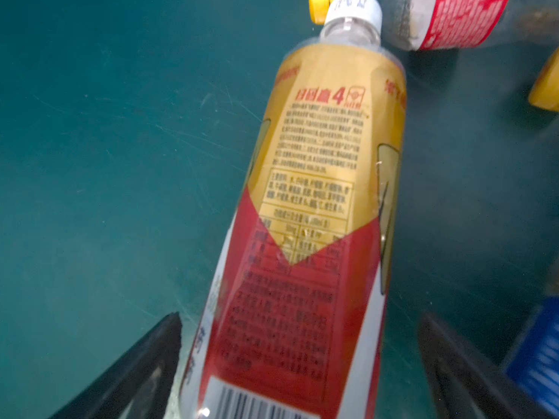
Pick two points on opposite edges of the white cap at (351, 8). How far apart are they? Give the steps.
Real size ≈ 2.3 cm
Edges: (330, 4), (382, 14)
Size in pixels = sqrt((382 - 330)^2 + (14 - 4)^2) = 53 px
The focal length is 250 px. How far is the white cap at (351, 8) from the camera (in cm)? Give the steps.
Distance = focal length * real size / size in pixels = 250 * 2.3 / 53 = 10.8 cm
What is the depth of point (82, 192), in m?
0.180
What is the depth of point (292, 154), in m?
0.086
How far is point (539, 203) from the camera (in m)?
0.132
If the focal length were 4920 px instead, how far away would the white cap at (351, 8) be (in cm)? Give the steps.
Distance = focal length * real size / size in pixels = 4920 * 2.3 / 53 = 213.5 cm
